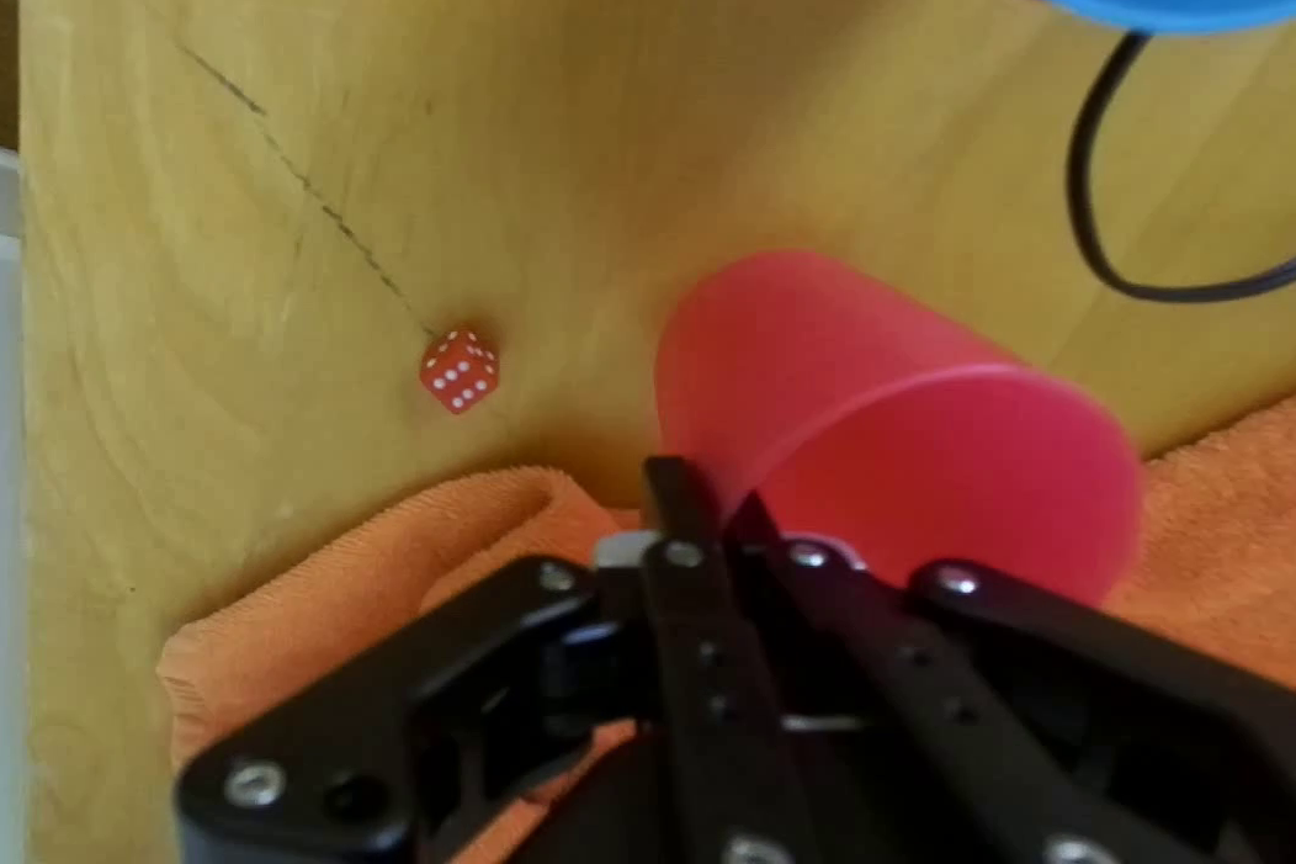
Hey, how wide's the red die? about 2.0 cm
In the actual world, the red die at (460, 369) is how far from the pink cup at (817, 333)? about 9.6 cm
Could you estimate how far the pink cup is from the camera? about 16.2 cm
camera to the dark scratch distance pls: about 22.3 cm
